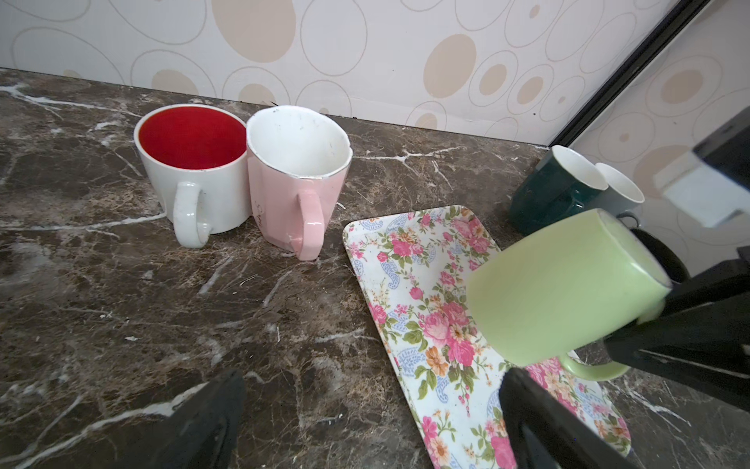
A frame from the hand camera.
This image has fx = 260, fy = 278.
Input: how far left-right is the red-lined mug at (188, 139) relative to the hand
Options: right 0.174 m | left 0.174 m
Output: left 0.174 m
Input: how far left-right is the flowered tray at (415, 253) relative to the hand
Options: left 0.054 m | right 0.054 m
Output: right 0.054 m
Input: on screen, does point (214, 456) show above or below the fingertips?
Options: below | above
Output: below
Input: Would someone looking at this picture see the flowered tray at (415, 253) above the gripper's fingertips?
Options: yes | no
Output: yes
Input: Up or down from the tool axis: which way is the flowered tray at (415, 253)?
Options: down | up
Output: down
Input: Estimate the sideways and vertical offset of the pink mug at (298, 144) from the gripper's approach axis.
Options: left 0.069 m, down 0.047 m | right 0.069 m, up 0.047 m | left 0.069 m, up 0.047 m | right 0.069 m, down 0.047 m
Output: left 0.069 m, up 0.047 m
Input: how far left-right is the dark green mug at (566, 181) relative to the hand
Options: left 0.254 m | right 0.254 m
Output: right 0.254 m
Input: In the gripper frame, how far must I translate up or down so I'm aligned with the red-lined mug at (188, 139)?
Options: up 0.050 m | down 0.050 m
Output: up 0.050 m
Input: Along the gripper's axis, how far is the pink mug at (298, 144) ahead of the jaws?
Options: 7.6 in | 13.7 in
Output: 7.6 in
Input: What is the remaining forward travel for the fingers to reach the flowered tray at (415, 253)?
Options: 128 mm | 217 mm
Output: 217 mm
